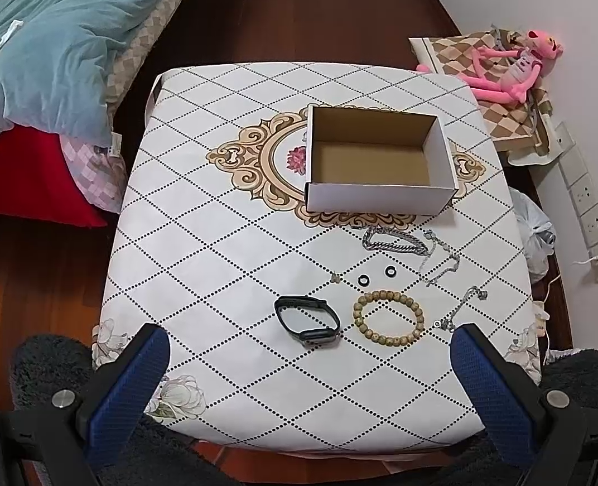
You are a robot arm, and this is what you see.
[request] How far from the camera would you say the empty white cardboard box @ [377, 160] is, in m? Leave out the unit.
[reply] 0.471
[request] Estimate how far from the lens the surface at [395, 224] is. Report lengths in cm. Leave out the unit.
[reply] 43.6
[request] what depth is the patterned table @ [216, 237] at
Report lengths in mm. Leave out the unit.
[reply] 427
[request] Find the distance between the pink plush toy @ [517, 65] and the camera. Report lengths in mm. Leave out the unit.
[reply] 752
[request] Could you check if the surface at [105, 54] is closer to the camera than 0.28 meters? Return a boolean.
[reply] False
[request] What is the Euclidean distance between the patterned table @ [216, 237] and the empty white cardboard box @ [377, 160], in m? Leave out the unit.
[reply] 0.249
